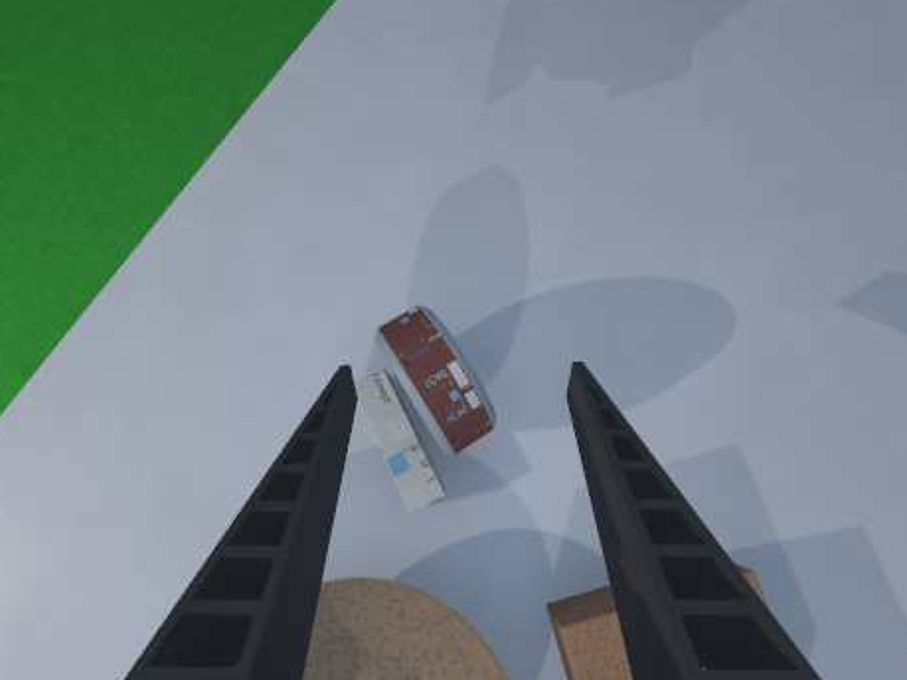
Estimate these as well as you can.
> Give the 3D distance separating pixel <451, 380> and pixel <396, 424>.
2.7 inches
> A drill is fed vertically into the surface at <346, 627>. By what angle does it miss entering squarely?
30 degrees
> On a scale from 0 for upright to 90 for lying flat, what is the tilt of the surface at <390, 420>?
90 degrees
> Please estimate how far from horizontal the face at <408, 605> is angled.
41 degrees
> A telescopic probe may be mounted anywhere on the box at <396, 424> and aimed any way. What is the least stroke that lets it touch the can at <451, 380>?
0.2 inches
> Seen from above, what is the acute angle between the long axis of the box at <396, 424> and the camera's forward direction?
28 degrees
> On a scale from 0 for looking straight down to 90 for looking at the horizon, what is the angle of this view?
15 degrees
